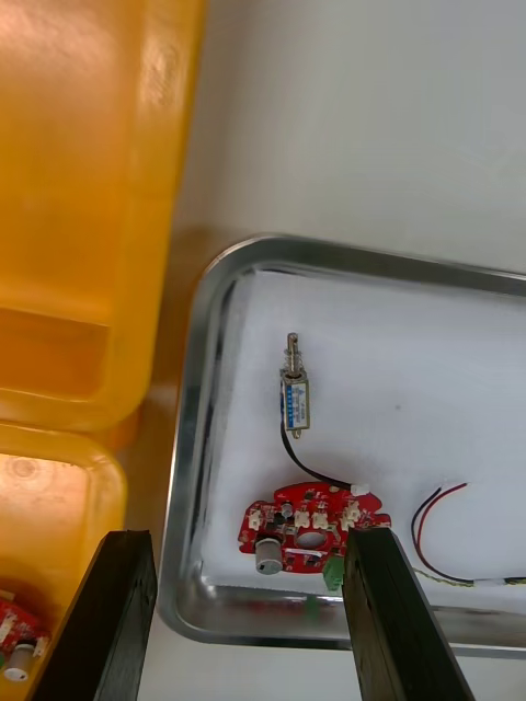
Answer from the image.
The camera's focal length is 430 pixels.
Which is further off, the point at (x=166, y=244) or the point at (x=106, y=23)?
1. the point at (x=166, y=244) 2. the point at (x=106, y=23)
2. the point at (x=106, y=23)
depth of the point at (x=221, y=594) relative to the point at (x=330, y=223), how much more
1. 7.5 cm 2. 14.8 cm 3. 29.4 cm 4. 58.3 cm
1. 7.5 cm
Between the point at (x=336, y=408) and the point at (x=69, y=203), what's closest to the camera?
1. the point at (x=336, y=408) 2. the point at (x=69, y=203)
2. the point at (x=69, y=203)
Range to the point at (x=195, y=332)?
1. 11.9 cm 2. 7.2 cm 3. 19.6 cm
3. 19.6 cm
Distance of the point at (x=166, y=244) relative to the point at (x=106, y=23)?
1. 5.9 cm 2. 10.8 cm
2. 10.8 cm
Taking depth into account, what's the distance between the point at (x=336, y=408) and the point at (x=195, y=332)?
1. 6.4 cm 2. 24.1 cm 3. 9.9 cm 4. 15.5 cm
3. 9.9 cm
